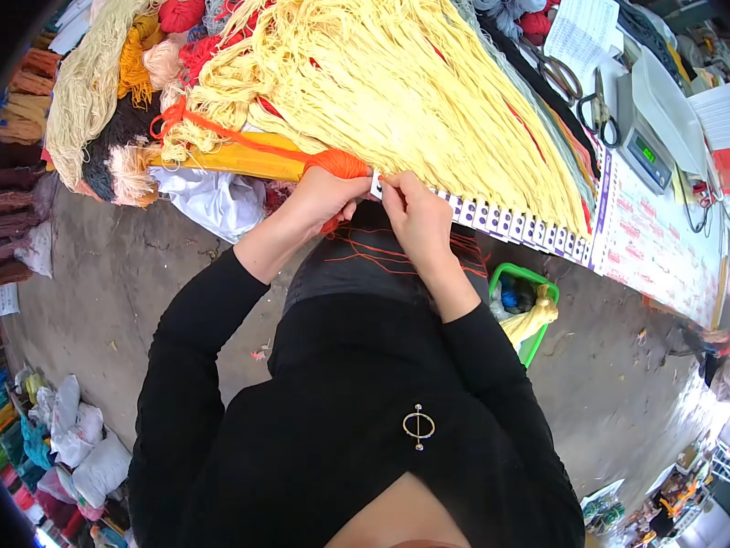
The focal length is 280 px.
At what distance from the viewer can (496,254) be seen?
1.016m

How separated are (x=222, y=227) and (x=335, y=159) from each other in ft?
2.424

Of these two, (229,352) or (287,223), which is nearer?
(287,223)

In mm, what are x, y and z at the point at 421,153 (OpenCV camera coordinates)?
(68, -151, 322)

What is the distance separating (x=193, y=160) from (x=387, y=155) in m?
0.299

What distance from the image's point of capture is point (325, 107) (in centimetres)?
31.2

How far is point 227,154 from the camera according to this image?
35.7cm

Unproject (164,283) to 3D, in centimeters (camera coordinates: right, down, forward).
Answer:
(-92.6, 3.1, 104.6)

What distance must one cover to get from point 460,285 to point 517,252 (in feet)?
2.814

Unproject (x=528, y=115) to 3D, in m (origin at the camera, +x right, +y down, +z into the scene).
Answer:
(0.217, -0.221, 0.290)

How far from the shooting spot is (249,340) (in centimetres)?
109.2

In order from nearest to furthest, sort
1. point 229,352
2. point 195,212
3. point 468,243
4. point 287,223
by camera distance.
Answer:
point 287,223 < point 468,243 < point 195,212 < point 229,352

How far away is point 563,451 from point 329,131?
2.172 meters

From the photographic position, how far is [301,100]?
1.005ft

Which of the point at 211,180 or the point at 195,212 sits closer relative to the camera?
the point at 211,180

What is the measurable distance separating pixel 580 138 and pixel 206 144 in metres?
0.591

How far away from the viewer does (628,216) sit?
1.205 feet

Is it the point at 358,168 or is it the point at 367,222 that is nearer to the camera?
the point at 358,168

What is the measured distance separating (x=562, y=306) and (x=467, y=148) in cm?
112.9

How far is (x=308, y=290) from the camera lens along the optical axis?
458mm

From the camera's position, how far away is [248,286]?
315 mm

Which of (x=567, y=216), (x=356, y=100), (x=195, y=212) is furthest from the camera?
(x=195, y=212)

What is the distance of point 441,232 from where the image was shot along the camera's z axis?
0.318 m
